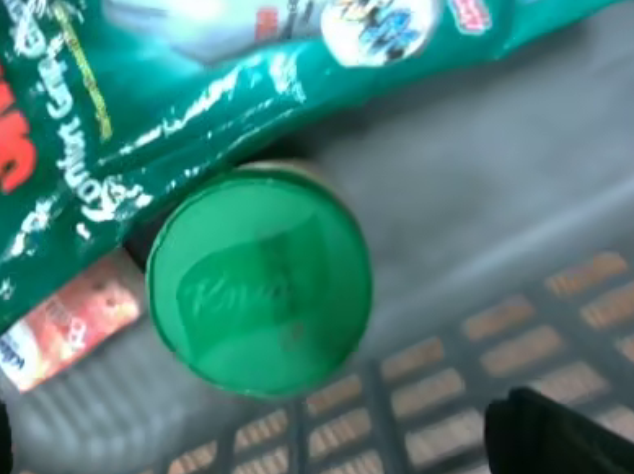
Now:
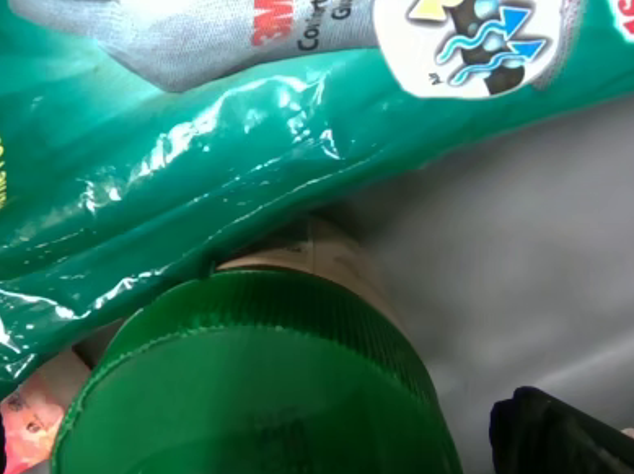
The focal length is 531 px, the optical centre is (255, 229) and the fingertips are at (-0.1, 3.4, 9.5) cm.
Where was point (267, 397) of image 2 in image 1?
[264, 220]
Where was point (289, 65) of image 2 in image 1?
[274, 49]
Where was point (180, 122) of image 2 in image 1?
[213, 83]
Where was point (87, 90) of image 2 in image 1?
[156, 67]
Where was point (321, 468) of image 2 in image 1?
[295, 267]
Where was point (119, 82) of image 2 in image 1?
[176, 62]
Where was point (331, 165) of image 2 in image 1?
[299, 104]
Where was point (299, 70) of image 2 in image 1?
[280, 52]
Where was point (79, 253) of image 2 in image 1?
[158, 158]
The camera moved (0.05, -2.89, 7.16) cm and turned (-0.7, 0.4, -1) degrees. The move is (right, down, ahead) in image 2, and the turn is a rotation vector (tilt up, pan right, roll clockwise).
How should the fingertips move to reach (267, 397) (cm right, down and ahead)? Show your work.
Same point in image 1: (264, 220)
Lens distortion: small
With the camera's turn undone = (264, 220) rotated by (0.7, -0.4, 1) degrees = (261, 214)
Parallax in y = 214 - 397 = -183 px
Pixels from centre = 214 - 229 = -15 px
Depth = (focal length * move down - pixels from centre * move ahead) / parallax = (531 * (-2.89) - (-15) * 7.16) / (-183) = (-1534.59 - (-107.4)) / (-183) = -1427.19 / (-183) = 7.8 cm
Right of the camera = (x - centre x) * depth / focal length = (267 - 255) * 7.8 / 531 = 0.2 cm
Down from the camera = (y - centre y) * depth / focal length = (397 - 229) * 7.8 / 531 = 2.5 cm
Offset = (right, down, depth) - fingertips = (0.2, 2.5, 7.8) - (-0.1, 3.4, 9.5) = (0.3, -0.9, -1.7) cm
Is that point where the fingertips would close? maybe
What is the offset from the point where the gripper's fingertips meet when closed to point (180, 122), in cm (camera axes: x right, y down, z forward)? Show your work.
Same point in image 1: (213, 83)
Lens distortion: small
With the camera's turn undone = (213, 83) rotated by (0.7, -0.4, 1) degrees = (212, 75)
Parallax in y = 75 - 122 = -47 px
Pixels from centre = 75 - 229 = -154 px
Depth = (focal length * move down - pixels from centre * move ahead) / parallax = (531 * (-2.89) - (-154) * 7.16) / (-47) = (-1534.59 - (-1102.64)) / (-47) = -431.95 / (-47) = 9.2 cm
Right of the camera = (x - centre x) * depth / focal length = (180 - 255) * 9.2 / 531 = -1.3 cm
Down from the camera = (y - centre y) * depth / focal length = (122 - 229) * 9.2 / 531 = -1.9 cm
Offset = (right, down, depth) - fingertips = (-1.3, -1.9, 9.2) - (-0.1, 3.4, 9.5) = (-1.2, -5.3, -0.3) cm
Is that point where the fingertips would close? no
